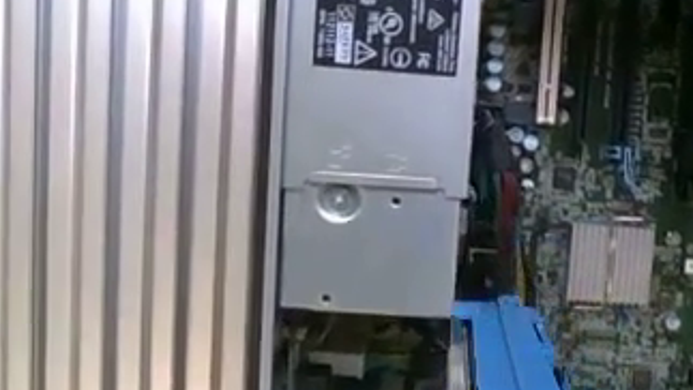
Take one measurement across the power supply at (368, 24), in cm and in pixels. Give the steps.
Physical span ≈ 6.9 cm
Edge pixels: (275, 19), (476, 30)
Apparent span = √((476 - 275)² + (30 - 19)²) = 201 px
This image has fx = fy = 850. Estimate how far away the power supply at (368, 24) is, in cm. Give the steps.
Depth = focal length × physical span / apparent span = 850 × 6.9 / 201 = 29.2 cm
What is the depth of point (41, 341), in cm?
47.2
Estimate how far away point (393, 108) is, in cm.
29.7
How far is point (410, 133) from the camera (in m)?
0.30
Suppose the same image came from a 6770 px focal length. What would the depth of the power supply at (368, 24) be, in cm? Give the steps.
Depth = focal length × physical span / apparent span = 6770 × 6.9 / 201 = 232.4 cm
